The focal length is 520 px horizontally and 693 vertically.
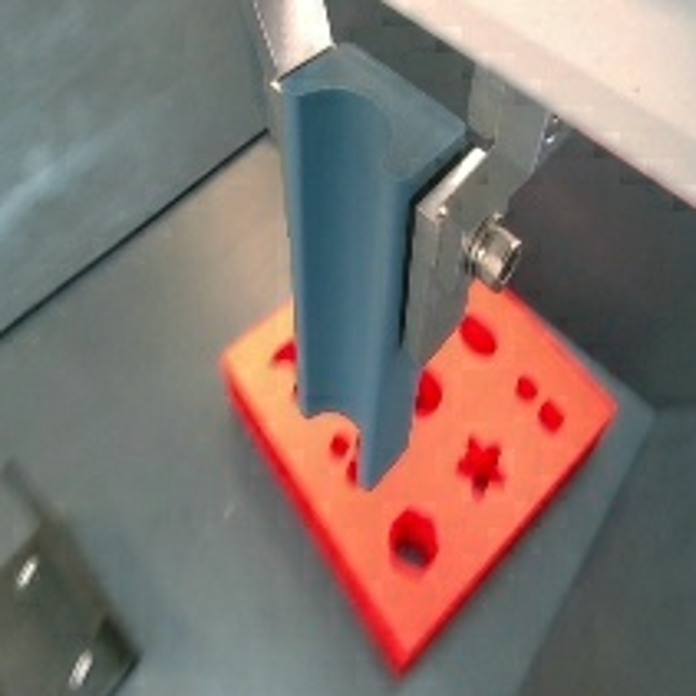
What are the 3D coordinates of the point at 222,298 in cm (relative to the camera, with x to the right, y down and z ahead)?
(-12.6, -3.7, 52.1)

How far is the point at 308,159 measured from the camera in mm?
127

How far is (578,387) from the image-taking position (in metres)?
0.419

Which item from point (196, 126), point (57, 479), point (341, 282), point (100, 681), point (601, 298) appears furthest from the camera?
point (196, 126)

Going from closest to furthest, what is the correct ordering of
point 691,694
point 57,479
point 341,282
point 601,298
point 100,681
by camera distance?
1. point 341,282
2. point 691,694
3. point 100,681
4. point 57,479
5. point 601,298

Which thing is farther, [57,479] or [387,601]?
[57,479]

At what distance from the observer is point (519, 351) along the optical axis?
1.423ft

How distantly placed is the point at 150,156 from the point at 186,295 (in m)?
0.137

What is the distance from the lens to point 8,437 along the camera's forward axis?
0.444 metres

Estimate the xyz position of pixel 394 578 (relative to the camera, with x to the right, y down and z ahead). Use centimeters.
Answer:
(3.1, 11.7, 34.5)

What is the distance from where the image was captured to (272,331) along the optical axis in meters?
0.439

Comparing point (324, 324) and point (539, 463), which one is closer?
point (324, 324)

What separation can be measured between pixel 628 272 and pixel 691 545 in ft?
0.583

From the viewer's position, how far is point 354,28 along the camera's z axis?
1.824 feet

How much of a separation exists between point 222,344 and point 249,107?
0.256m

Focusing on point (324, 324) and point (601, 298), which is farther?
point (601, 298)

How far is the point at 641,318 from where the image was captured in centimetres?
44.9

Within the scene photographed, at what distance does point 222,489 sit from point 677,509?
0.354 meters

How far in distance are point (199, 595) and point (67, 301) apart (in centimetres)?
27.6

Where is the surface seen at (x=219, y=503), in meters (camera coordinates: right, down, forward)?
(-0.106, 0.096, 0.421)

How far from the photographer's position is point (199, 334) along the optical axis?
1.638ft

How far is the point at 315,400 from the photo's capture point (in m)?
0.178

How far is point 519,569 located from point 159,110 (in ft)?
1.664
